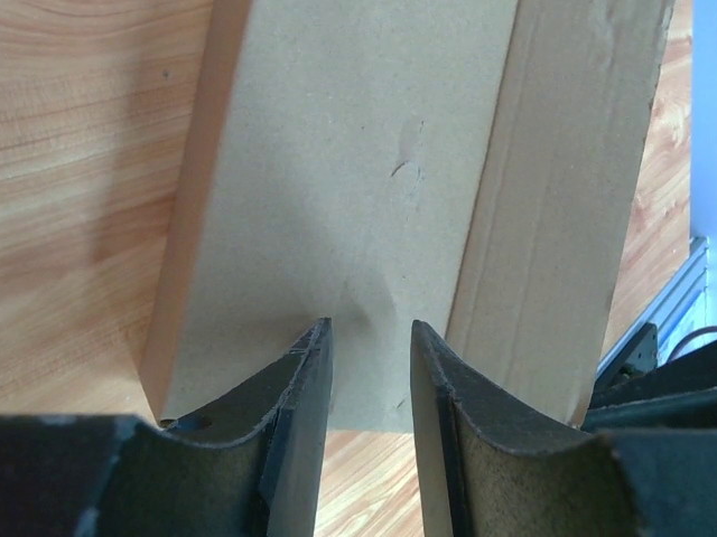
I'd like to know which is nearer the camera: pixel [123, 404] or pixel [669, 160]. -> Pixel [123, 404]
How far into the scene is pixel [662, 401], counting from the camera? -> 16.0 cm
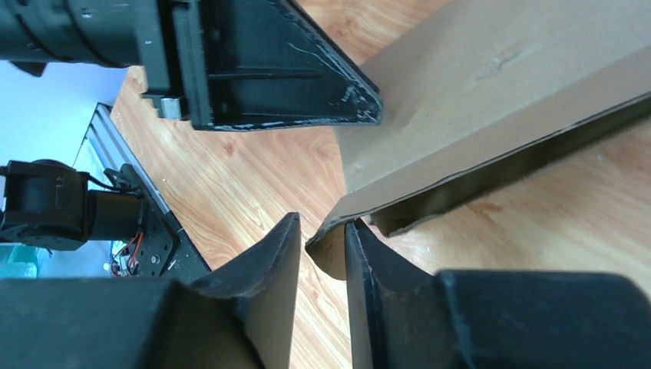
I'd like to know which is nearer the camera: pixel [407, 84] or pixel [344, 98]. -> Pixel [344, 98]
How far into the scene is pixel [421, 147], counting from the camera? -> 16.0 cm
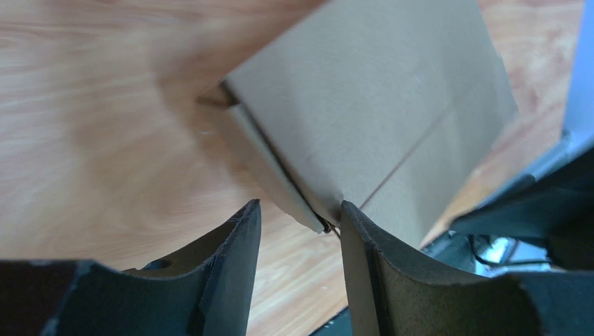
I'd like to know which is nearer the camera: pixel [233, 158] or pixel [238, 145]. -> Pixel [238, 145]
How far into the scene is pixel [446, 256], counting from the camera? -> 39.0 cm
